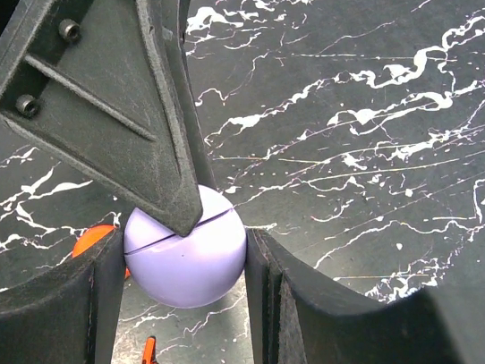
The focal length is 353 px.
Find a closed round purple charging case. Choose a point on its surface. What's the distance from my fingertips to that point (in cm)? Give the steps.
Where the fingertips would meet: at (188, 235), depth ≈ 14.9 cm
Closed round purple charging case: at (189, 267), depth ≈ 13.0 cm
Ahead = object depth - fingertip depth = 13.0 - 14.9 = -1.9 cm
Right of the fingertips ≈ 0.2 cm
Down from the fingertips ≈ 1.0 cm
Distance = sqrt(ahead^2 + right^2 + down^2) = sqrt((-1.9)^2 + 0.2^2 + 1.0^2) = 2.2 cm
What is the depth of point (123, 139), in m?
0.123
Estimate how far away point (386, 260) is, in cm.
28.6
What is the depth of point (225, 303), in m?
0.280
